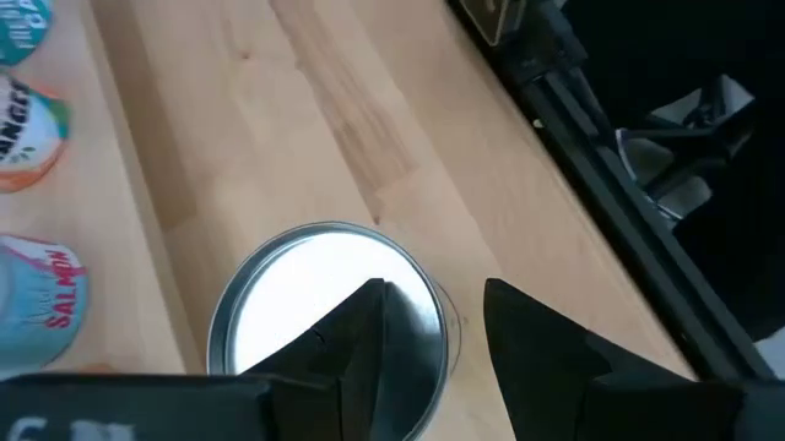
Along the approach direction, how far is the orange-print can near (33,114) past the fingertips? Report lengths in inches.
about 4.2 in
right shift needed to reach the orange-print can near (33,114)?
no
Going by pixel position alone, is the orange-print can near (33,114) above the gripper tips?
yes
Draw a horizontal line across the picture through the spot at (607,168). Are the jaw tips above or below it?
below
